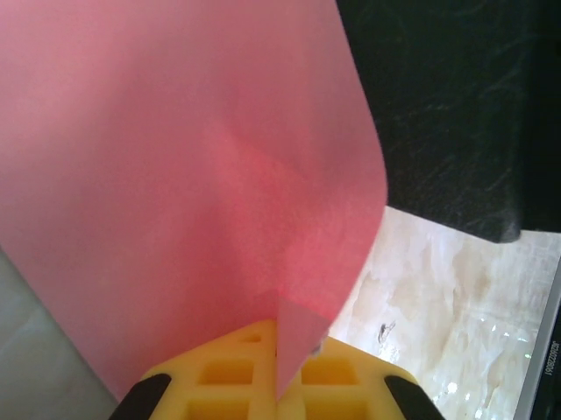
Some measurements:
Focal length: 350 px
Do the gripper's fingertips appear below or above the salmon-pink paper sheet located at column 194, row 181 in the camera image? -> Below
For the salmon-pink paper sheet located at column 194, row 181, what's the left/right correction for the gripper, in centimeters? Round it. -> Left 2 cm
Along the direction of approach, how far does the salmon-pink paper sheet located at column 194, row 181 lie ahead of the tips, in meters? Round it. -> 0.01 m
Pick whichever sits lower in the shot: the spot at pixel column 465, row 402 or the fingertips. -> The spot at pixel column 465, row 402
